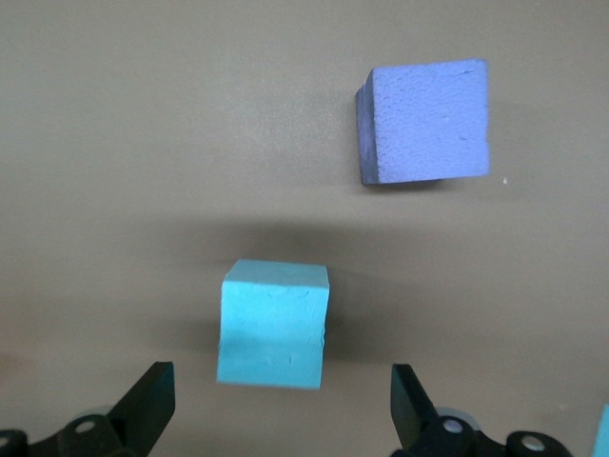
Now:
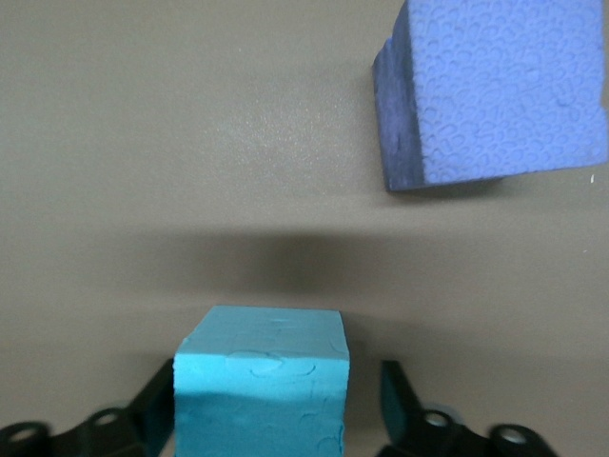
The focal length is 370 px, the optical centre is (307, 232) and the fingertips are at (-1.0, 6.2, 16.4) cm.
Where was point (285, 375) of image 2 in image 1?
[290, 297]
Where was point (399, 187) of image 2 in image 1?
[367, 182]
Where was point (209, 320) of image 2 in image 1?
[238, 266]
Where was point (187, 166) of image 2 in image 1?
[223, 160]
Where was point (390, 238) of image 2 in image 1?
[361, 219]
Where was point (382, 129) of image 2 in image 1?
[359, 140]
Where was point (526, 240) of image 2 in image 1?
[458, 222]
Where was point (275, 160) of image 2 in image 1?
[285, 159]
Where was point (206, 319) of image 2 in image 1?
[236, 265]
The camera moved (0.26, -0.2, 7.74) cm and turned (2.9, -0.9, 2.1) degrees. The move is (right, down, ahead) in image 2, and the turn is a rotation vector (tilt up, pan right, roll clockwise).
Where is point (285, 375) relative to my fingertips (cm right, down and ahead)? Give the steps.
In image 1: (290, 297)
Lens distortion: small
With the camera's turn undone = (290, 297) rotated by (-2.9, 0.9, -2.1) degrees = (298, 317)
Shift in y = 317 - 375 = -58 px
Pixels from centre = 317 - 232 = 85 px
Depth = (focal length × move down - pixels from centre × move ahead) / shift = (370 × (-0.2) - 85 × 7.74) / (-58) = (-74 - 657.9) / (-58) = -731.9 / (-58) = 12.6 cm
Right of the camera = (x - centre x) × depth / focal length = (285 - 307) × 12.6 / 370 = -0.7 cm
Down from the camera = (y - centre y) × depth / focal length = (375 - 232) × 12.6 / 370 = 4.9 cm
Offset = (right, down, depth) - fingertips = (-0.7, 4.9, 12.6) - (-1.0, 6.2, 16.4) = (0.3, -1.3, -3.8) cm
Would closing now pinch that exact spot? maybe
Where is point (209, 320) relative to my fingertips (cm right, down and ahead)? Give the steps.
In image 1: (238, 266)
Lens distortion: small
With the camera's turn undone = (238, 266) rotated by (-2.9, 0.9, -2.1) degrees = (245, 287)
Shift in x = 245 - 209 = 36 px
Pixels from centre = 245 - 307 = -62 px
Depth = (focal length × move right - pixels from centre × move ahead) / shift = (370 × 0.26 - (-62) × 7.74) / 36 = (96.2 - (-479.88)) / 36 = 576.08 / 36 = 16.0 cm
Right of the camera = (x - centre x) × depth / focal length = (209 - 307) × 16.0 / 370 = -4.2 cm
Down from the camera = (y - centre y) × depth / focal length = (320 - 232) × 16.0 / 370 = 3.8 cm
Offset = (right, down, depth) - fingertips = (-4.2, 3.8, 16.0) - (-1.0, 6.2, 16.4) = (-3.2, -2.4, -0.4) cm
Would closing now pinch that exact spot? no
